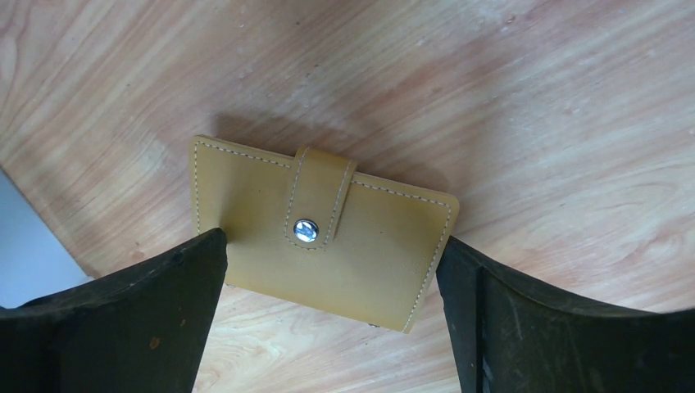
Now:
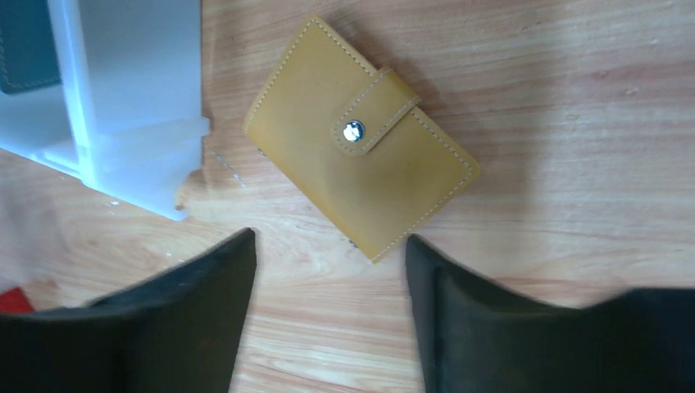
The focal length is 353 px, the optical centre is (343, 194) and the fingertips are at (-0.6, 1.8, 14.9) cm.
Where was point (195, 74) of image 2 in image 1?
[51, 241]
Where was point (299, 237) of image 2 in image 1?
[244, 335]
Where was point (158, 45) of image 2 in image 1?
out of view
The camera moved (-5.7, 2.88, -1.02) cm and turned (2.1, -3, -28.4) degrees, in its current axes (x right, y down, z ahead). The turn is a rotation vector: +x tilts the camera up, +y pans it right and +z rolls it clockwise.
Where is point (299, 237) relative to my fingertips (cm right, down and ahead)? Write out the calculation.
Same point in image 1: (244, 335)
Lens distortion: small
Without the rotation = (244, 335) rotated by (-2.1, 3, 28.4) degrees = (204, 287)
Parallax in x = 204 − 299 = -95 px
Pixels from centre = 204 − 343 = -139 px
Depth = (focal length × move right − pixels from centre × move ahead) / parallax = (353 × (-5.7) − (-139) × (-1.02)) / (-95) = (-2012.1 − 141.78) / (-95) = -2153.88 / (-95) = 22.7 cm
Right of the camera = (x − centre x) × depth / focal length = (299 − 343) × 22.7 / 353 = -2.8 cm
Down from the camera = (y − centre y) × depth / focal length = (237 − 194) × 22.7 / 353 = 2.8 cm
From the fingertips = (right, down, depth) − fingertips = (-2.8, 2.8, 22.7) − (-0.6, 1.8, 14.9) = (-2.2, 1.0, 7.8) cm
Between the fingers? no
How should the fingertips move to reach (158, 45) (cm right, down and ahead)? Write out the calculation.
Same point in image 1: out of view, so can't triangulate
Estimated depth ≈ 17.5 cm
Right of the camera ≈ -9.3 cm
Down from the camera ≈ -7.5 cm
From the fingertips = (right, down, depth) − fingertips = (-9.3, -7.5, 17.5) − (-0.6, 1.8, 14.9) = (-8.7, -9.3, 2.6) cm
Between the fingers? no
